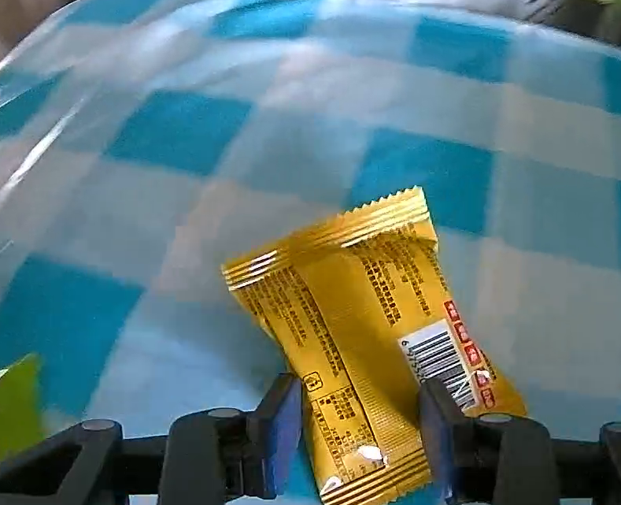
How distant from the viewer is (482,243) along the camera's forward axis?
215 mm

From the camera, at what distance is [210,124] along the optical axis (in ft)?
0.854

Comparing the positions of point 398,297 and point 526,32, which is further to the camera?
point 526,32

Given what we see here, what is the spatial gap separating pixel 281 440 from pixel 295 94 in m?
0.198

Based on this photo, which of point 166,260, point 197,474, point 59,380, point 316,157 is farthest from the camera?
point 316,157

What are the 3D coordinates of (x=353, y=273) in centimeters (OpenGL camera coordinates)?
(1.2, -0.6, -16.7)

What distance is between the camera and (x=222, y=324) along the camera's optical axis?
0.196 metres

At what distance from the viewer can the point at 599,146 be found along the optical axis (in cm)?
25.0

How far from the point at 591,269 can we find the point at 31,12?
2.503 feet

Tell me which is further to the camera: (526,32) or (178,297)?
(526,32)

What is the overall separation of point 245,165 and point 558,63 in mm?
185

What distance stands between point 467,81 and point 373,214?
0.474 ft

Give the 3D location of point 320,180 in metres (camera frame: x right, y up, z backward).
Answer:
(0.004, 0.029, -0.236)

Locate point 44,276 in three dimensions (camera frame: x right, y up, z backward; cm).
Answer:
(-10.3, -0.9, -21.0)

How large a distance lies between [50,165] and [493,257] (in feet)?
0.638

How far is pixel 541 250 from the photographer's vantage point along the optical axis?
0.696 ft

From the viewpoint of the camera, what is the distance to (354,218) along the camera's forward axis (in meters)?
0.173

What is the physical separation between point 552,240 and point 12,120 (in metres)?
0.263

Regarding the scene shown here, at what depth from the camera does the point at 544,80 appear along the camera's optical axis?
0.283 meters

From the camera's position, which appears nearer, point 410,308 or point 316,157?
point 410,308

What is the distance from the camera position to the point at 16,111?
0.901 ft

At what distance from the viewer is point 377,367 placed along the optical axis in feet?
0.521

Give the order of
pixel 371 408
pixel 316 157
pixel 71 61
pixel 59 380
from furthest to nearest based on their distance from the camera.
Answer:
pixel 71 61 > pixel 316 157 > pixel 59 380 > pixel 371 408
